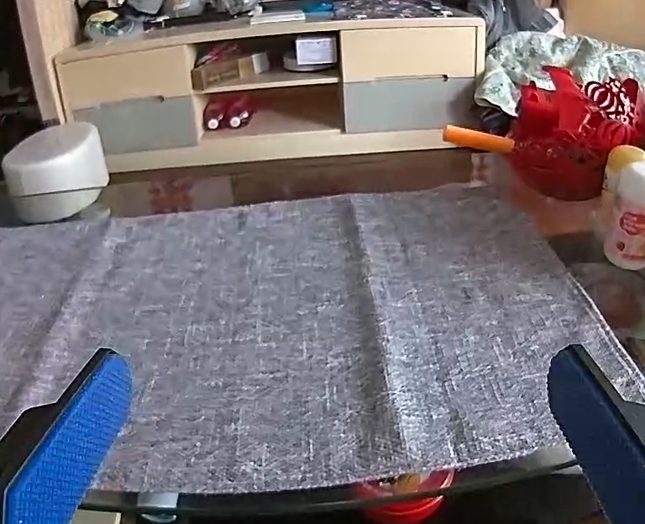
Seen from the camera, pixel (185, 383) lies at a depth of 39.6 cm.
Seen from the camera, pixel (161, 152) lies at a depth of 172.4 cm.
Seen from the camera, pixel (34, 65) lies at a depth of 147.0 cm.
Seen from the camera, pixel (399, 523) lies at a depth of 45.0 cm.
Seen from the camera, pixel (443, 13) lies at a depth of 151.2 cm.
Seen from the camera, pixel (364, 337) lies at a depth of 42.9 cm.
